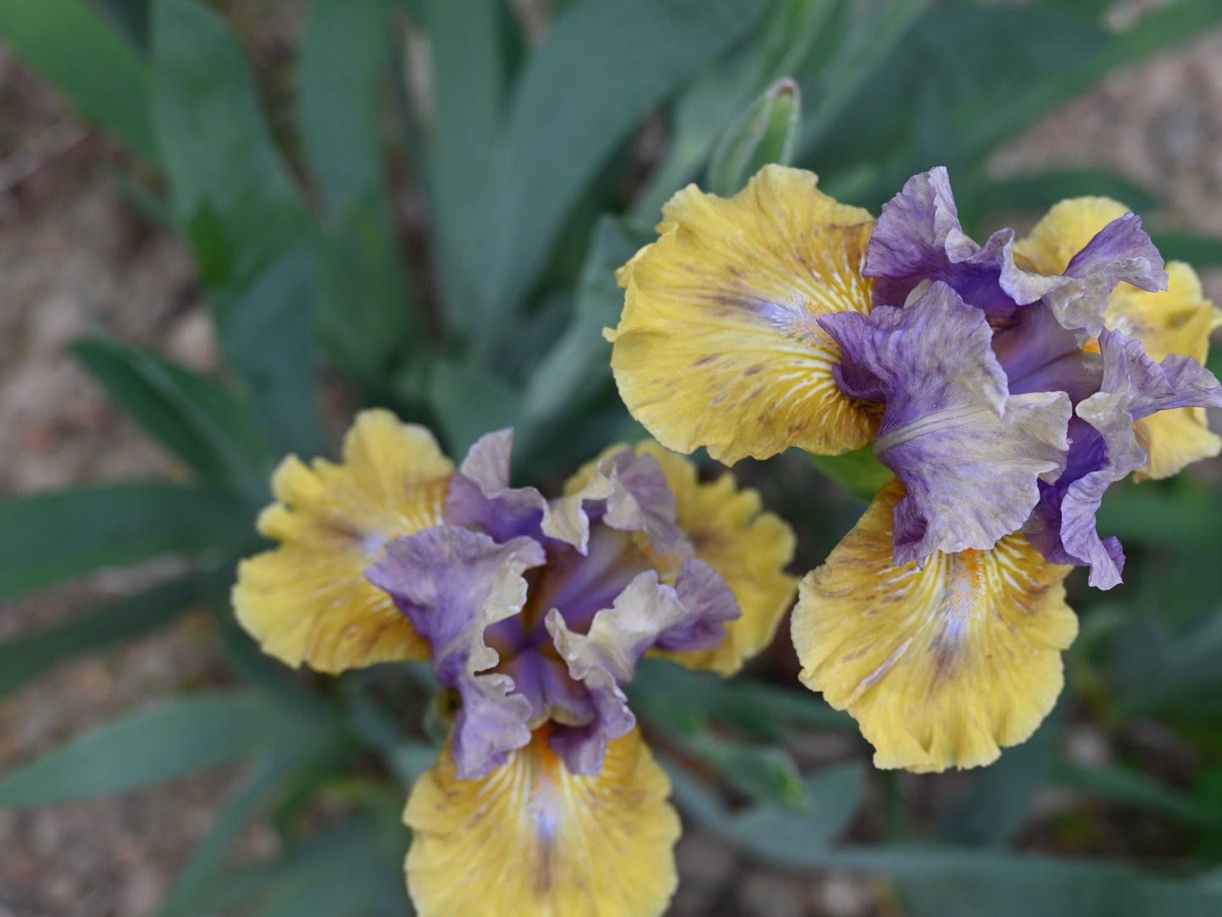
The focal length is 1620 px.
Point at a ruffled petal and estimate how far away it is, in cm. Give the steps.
Position in the image: (746, 320)
Opposite edges: (710, 453), (782, 167)
Span in the image = √((782 − 710)² + (453 − 167)²) = 295 px
Physical span ≈ 4.7 cm
Distance from the camera = focal length × physical span ÷ span in the image = 1620 × 4.7 ÷ 295 = 25.8 cm
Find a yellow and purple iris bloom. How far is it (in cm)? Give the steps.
Position in the image: (937, 415)
Opposite edges: (751, 181), (1073, 636)
Span in the image = √((1073 − 751)² + (636 − 181)²) = 557 px
Physical span ≈ 8.8 cm
Distance from the camera = focal length × physical span ÷ span in the image = 1620 × 8.8 ÷ 557 = 25.6 cm
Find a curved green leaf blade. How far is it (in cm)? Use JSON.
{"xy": [1088, 915], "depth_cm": 38.2}
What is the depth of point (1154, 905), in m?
0.36
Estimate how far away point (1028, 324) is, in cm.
26.0
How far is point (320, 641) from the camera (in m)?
0.29
